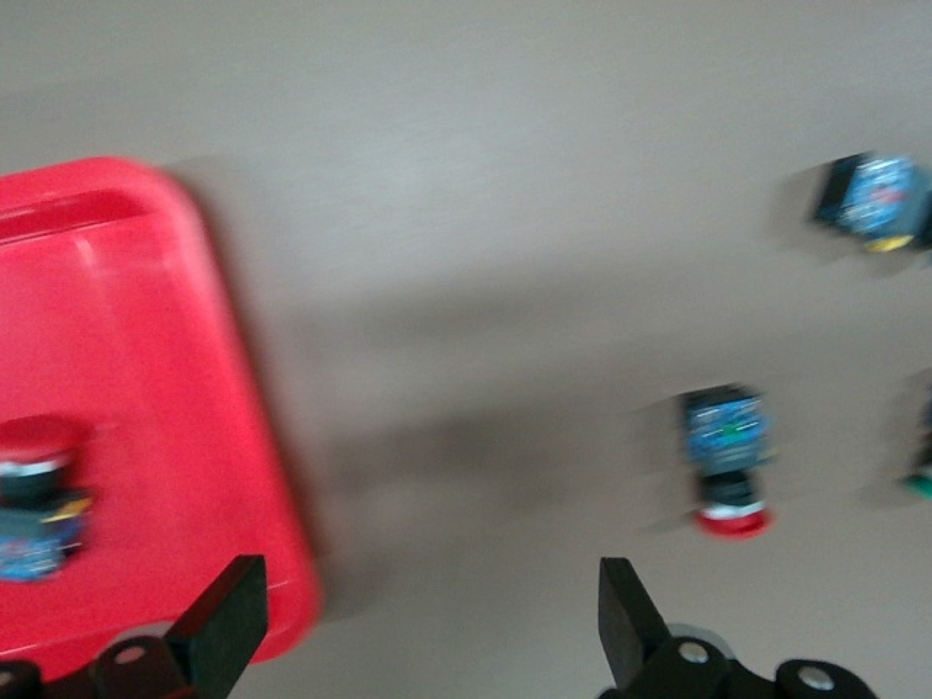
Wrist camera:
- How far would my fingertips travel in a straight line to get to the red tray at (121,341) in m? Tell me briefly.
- About 0.223 m from the red tray.
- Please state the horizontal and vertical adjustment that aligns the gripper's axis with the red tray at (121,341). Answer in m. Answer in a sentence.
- Shift 0.171 m left and 0.058 m up.
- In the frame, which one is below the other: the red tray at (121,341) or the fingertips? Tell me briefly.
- In the frame, the fingertips are below the red tray at (121,341).
